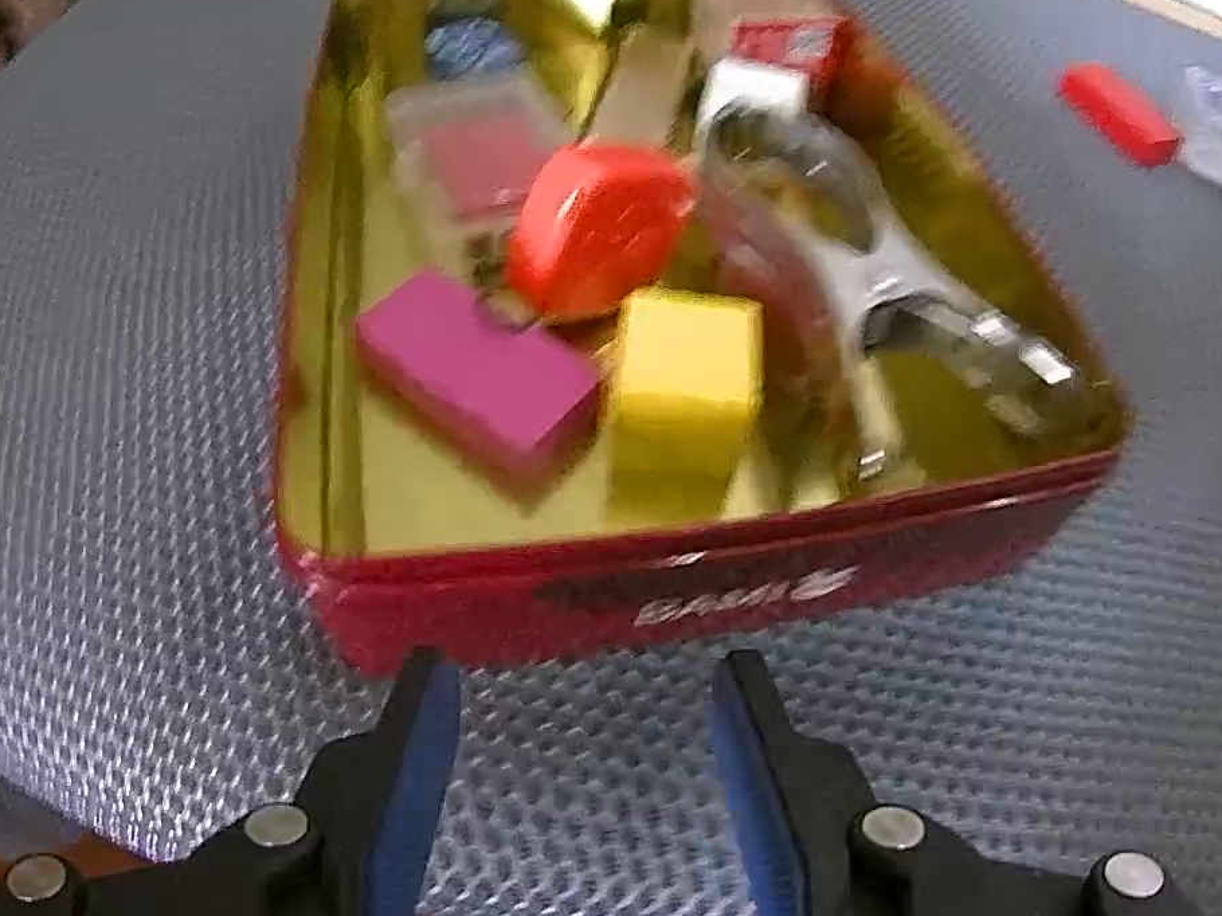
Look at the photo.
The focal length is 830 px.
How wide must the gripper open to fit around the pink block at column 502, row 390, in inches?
Somewhere near 1.2 in.
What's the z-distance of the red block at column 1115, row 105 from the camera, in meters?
0.294 m from the camera.
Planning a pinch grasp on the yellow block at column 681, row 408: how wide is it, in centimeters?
3.2 cm, roughly.
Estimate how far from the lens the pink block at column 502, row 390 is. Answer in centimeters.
Around 19.1 cm.
